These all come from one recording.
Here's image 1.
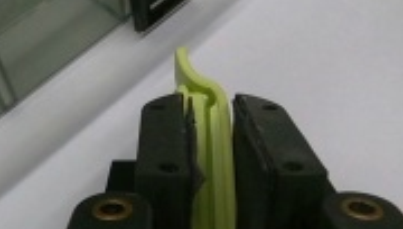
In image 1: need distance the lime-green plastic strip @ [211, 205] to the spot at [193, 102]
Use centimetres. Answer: approximately 2.1 cm
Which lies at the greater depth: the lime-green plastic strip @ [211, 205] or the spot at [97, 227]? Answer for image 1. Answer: the lime-green plastic strip @ [211, 205]
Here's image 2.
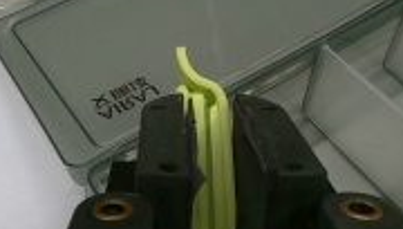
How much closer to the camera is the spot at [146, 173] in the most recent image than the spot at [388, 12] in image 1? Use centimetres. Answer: 9.8 cm
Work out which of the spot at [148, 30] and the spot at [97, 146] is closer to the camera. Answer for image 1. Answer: the spot at [97, 146]
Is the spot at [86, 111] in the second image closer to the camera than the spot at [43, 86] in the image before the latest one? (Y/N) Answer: N
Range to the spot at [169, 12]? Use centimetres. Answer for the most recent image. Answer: approximately 24.8 cm
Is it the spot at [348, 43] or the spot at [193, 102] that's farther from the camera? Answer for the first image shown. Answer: the spot at [348, 43]
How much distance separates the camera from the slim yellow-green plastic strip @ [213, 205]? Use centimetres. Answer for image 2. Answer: approximately 9.3 cm
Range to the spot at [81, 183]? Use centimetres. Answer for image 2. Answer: approximately 16.0 cm
